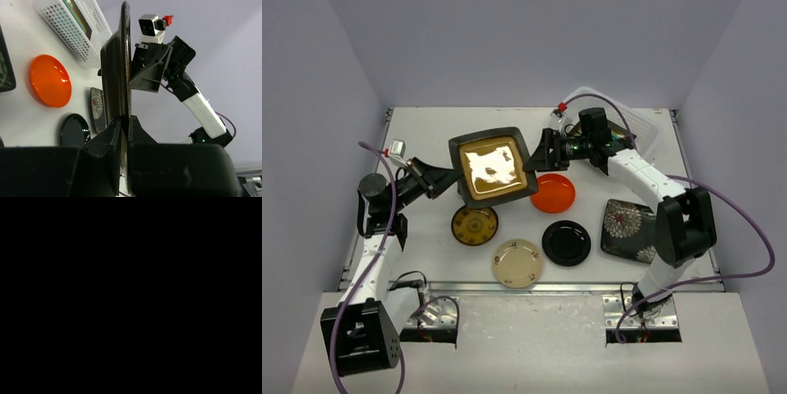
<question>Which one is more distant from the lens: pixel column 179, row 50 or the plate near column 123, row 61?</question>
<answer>pixel column 179, row 50</answer>
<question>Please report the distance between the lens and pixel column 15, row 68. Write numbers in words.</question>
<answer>thirty-five centimetres</answer>
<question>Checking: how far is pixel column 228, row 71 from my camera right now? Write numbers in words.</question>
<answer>eighty-two centimetres</answer>
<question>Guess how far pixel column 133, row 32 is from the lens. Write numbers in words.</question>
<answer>ninety centimetres</answer>
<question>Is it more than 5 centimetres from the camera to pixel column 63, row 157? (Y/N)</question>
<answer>N</answer>
